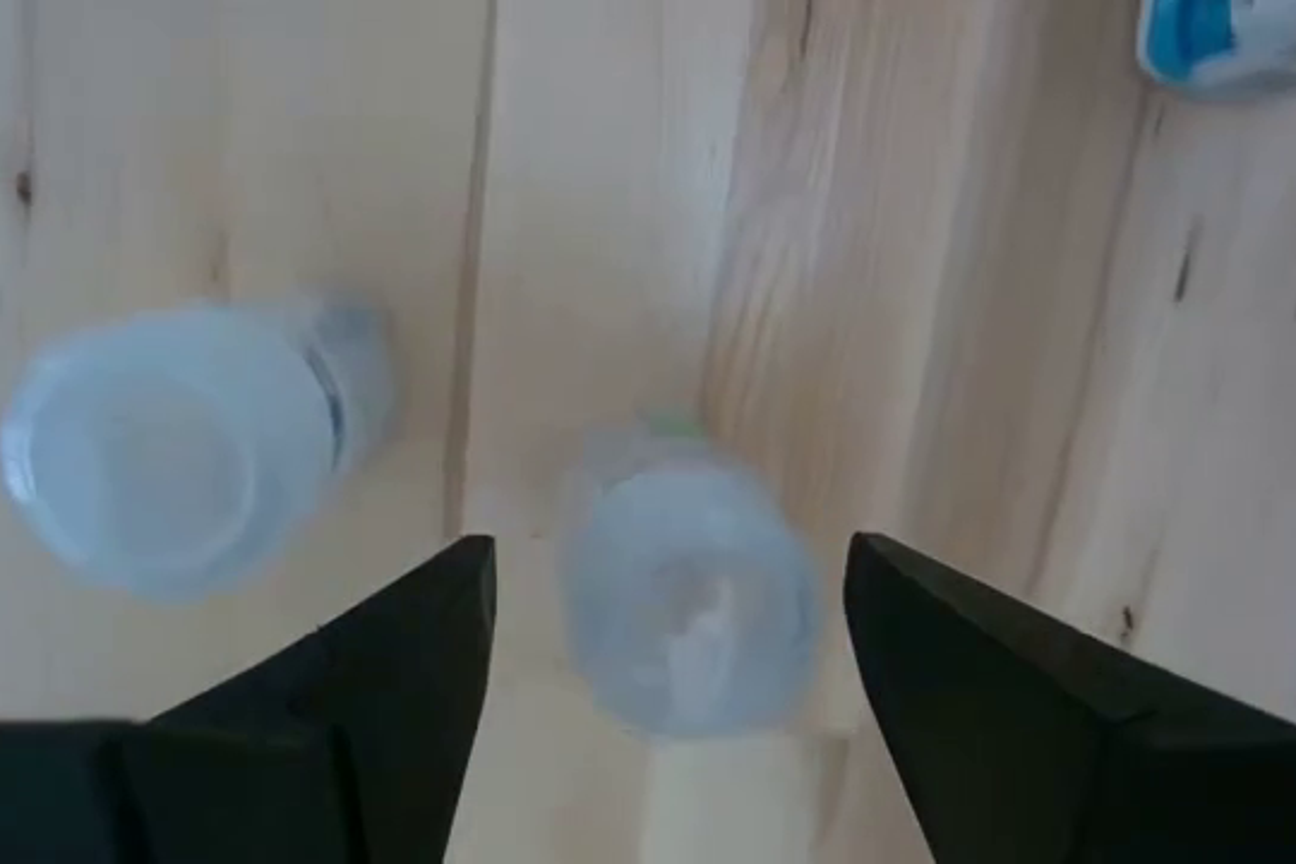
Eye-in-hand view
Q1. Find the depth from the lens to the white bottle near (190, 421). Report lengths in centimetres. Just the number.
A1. 8.2

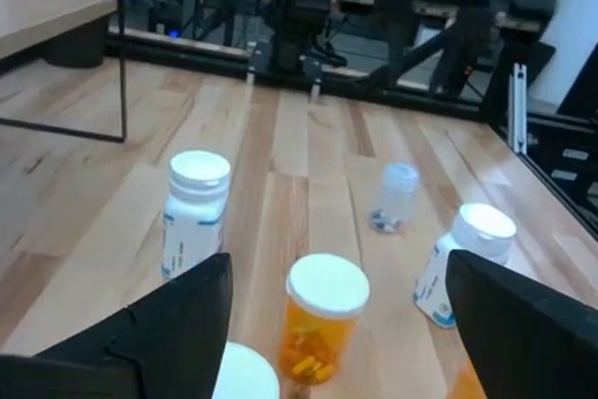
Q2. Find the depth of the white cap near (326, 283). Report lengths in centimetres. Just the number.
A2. 23.3

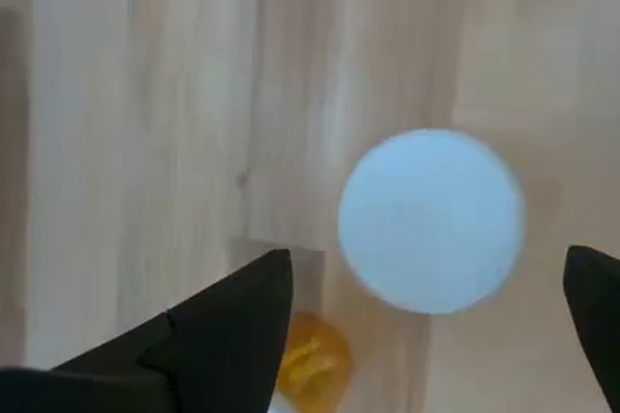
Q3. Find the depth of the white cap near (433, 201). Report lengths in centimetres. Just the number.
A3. 11.7

